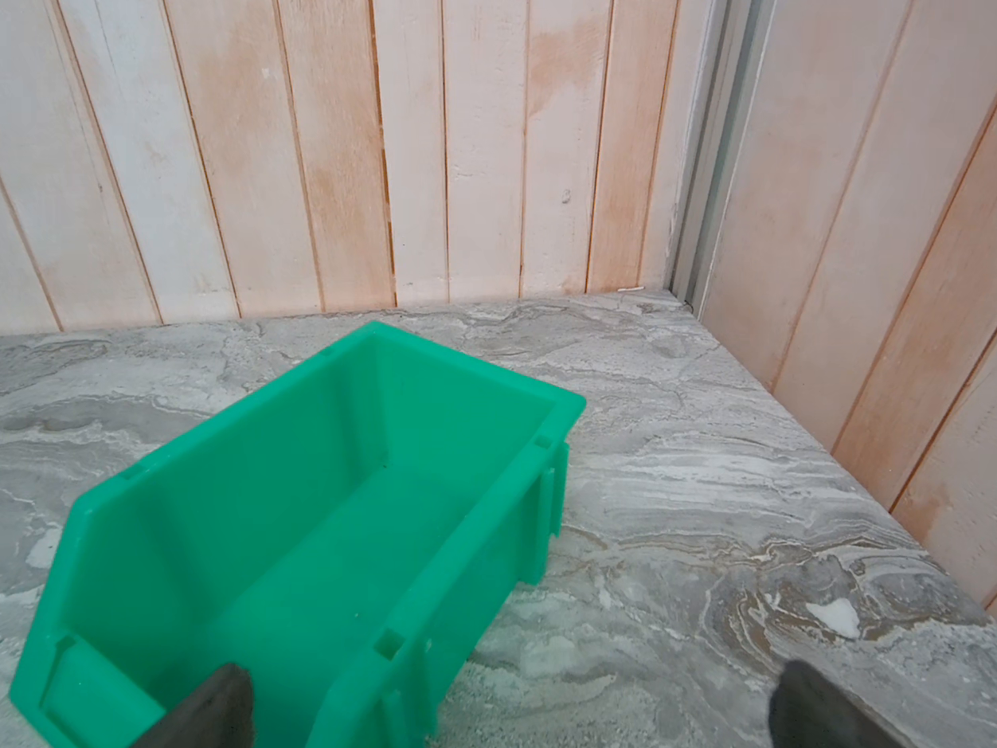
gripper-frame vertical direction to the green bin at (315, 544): Down
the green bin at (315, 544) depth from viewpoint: 26.2 cm
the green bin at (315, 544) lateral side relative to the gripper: Left
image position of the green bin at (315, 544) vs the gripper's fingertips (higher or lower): Higher
